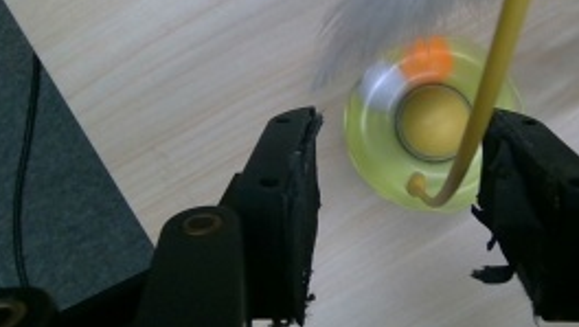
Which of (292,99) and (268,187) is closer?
(268,187)

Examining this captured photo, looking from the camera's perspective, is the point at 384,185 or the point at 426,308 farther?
the point at 426,308

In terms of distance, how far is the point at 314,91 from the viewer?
0.28m

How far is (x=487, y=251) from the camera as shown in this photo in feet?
0.90

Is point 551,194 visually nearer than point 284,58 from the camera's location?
Yes

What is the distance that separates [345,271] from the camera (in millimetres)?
290

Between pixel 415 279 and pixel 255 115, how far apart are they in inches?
5.40

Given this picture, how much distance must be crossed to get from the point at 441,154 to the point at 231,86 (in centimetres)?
13.2

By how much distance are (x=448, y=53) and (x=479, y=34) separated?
0.200 ft

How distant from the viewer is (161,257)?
6.9cm

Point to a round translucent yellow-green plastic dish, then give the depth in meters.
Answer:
[433,141], 0.214 meters

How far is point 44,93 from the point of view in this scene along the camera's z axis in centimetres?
99.8

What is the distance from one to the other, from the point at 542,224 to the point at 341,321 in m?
0.23

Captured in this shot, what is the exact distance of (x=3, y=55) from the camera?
998 millimetres

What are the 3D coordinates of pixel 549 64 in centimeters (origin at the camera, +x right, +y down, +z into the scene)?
(15.1, -5.7, 25.6)

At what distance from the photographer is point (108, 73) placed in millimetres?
295

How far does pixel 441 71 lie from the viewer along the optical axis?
0.21 m

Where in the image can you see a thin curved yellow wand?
(507,25)

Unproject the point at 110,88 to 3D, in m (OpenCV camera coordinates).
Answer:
(-0.104, -0.045, 0.296)
